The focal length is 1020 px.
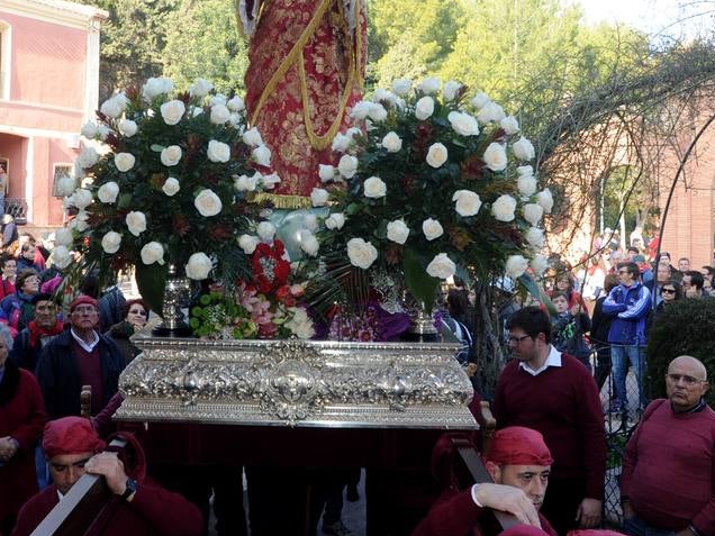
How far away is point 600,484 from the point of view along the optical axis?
227 inches

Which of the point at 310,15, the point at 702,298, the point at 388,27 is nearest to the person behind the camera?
the point at 310,15

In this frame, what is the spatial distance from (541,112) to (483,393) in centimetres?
261

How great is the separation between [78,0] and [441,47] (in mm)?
16461

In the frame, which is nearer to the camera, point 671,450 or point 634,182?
point 671,450

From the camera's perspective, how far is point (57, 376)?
281 inches

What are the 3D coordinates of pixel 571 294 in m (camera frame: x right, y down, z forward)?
(2.45, 0.29, 12.10)

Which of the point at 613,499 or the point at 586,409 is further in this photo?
the point at 613,499

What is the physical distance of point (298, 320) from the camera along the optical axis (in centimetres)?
566

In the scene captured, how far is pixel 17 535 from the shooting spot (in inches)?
162

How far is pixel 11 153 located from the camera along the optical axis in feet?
107

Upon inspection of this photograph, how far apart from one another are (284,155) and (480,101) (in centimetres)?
169

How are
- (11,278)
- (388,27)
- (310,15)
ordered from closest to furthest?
(310,15) < (11,278) < (388,27)

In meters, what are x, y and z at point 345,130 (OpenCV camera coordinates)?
(-0.08, -0.94, 6.92)

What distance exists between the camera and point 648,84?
815cm

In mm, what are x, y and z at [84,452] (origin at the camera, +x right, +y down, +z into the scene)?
(-1139, 768, 4238)

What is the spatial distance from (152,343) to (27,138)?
28.9 meters

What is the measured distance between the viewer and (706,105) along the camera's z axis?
28.0 feet

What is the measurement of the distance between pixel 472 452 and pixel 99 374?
3.51m

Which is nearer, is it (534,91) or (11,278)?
(534,91)

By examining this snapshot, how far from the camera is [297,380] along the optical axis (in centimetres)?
520

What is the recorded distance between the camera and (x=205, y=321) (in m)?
5.57

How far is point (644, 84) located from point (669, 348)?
2.06 metres
